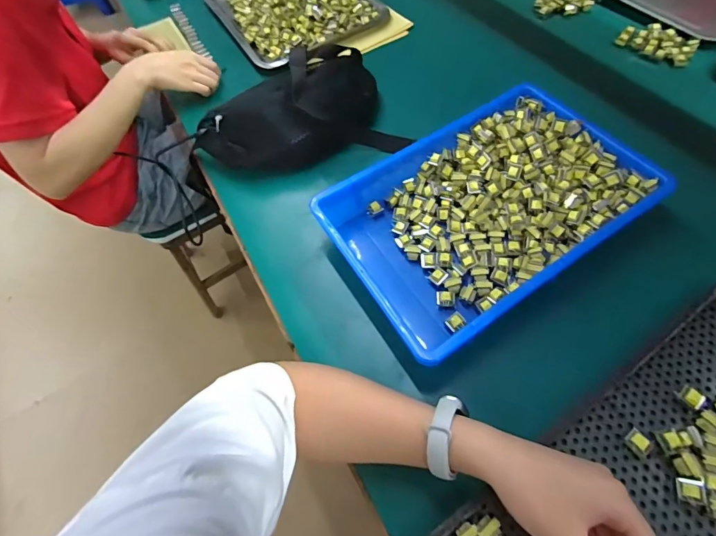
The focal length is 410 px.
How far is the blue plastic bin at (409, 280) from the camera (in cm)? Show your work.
Opposite edges: (410, 353), (667, 172)
Physical size ≈ 39.4 cm
Size in pixels = √((667 - 410)² + (353 - 172)²) = 314 px
Depth = focal length · physical size / size in pixels = 410 · 39.4 / 314 = 51.4 cm
